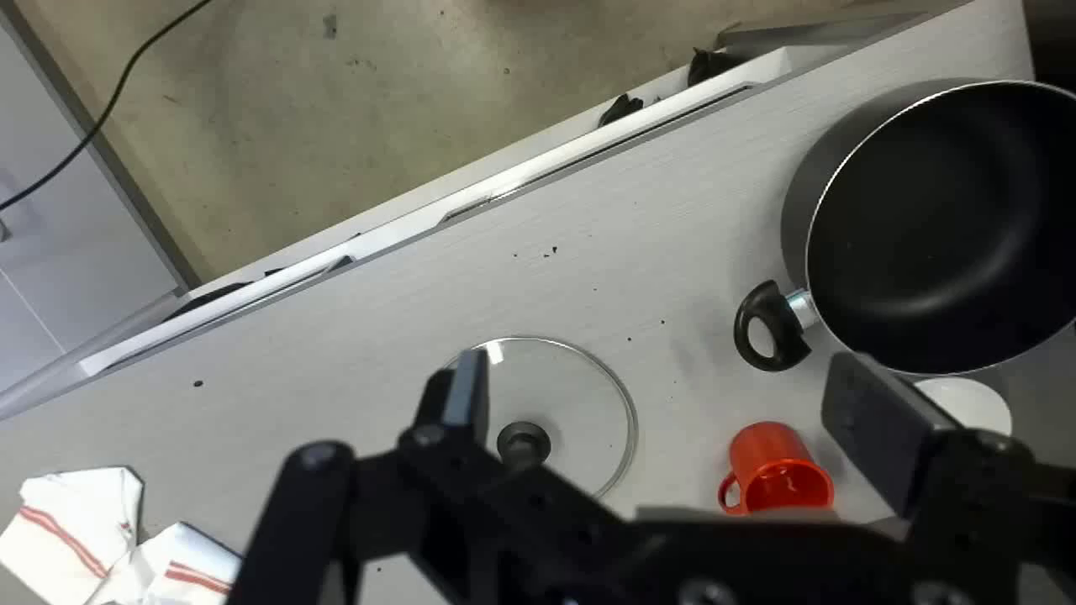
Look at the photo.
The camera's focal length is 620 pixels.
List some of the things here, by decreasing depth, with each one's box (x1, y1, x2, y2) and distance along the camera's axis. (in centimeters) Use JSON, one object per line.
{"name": "white towel", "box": [0, 467, 143, 605], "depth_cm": 83.3}
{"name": "white towel", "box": [90, 523, 240, 605], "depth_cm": 81.9}
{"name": "glass pot lid", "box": [472, 336, 637, 497], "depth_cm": 70.3}
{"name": "orange mug", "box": [718, 422, 834, 515], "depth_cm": 68.3}
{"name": "black cooking pot", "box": [734, 80, 1076, 374], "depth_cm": 59.6}

